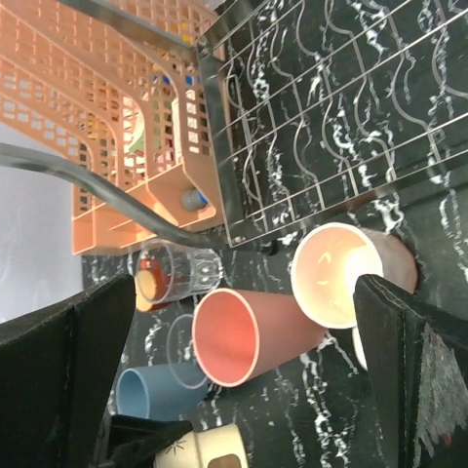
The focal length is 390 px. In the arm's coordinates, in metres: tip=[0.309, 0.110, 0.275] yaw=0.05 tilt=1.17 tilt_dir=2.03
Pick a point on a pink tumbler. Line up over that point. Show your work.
Pink tumbler: pixel (247, 331)
Where the gripper would land: (451, 283)
Error right in the image ≈ -0.189 m
Error up in the image ≈ -0.051 m
Image right, in the arm's axes = (cos(yaw), sin(yaw)) = (cos(0.05), sin(0.05)) = (0.999, 0.050)
Image up, in the arm's axes = (-sin(yaw), cos(yaw)) = (-0.050, 0.999)
Move = error right × image right + error up × image up = -0.189 × (0.999, 0.050) + (-0.051) × (-0.050, 0.999) = (-0.186, -0.060) m
Target = tip + move = (0.309, 0.110) + (-0.186, -0.060) = (0.123, 0.050) m
Distance to move = √((-0.186)² + (-0.060)²) = 0.195 m
Lined up before moving (within 0.02 m)? 0.195 ≥ 0.02, so no
